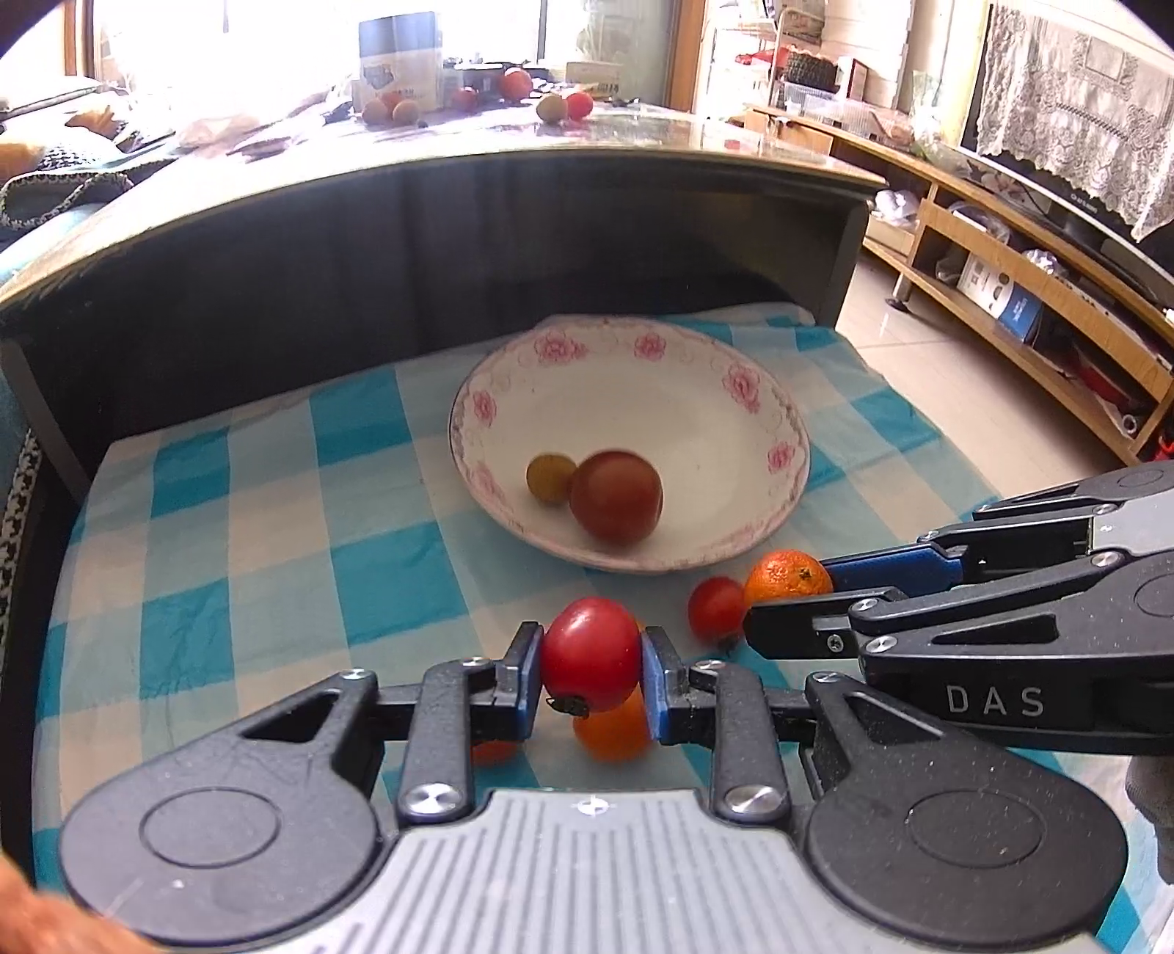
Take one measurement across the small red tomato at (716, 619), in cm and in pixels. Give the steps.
True size: about 2.8 cm
Endpoints: (716, 576), (716, 644)
Size in the image = 644 - 576 = 68 px
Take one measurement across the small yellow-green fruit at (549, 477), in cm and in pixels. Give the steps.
True size: about 2.5 cm
Endpoints: (542, 503), (556, 452)
Size in the image = sqrt((556 - 542)^2 + (503 - 452)^2) = 53 px
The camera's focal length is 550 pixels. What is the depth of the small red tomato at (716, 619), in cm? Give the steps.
Distance from the camera = focal length * true size / size in the image = 550 * 2.8 / 68 = 22.6 cm
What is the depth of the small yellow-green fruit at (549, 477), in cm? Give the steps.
Distance from the camera = focal length * true size / size in the image = 550 * 2.5 / 53 = 25.9 cm
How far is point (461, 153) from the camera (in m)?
0.23
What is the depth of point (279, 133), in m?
0.32
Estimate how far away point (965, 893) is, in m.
0.03
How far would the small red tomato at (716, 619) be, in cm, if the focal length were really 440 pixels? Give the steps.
Distance from the camera = focal length * true size / size in the image = 440 * 2.8 / 68 = 18.1 cm
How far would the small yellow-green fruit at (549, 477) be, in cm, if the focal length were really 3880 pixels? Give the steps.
Distance from the camera = focal length * true size / size in the image = 3880 * 2.5 / 53 = 183.0 cm
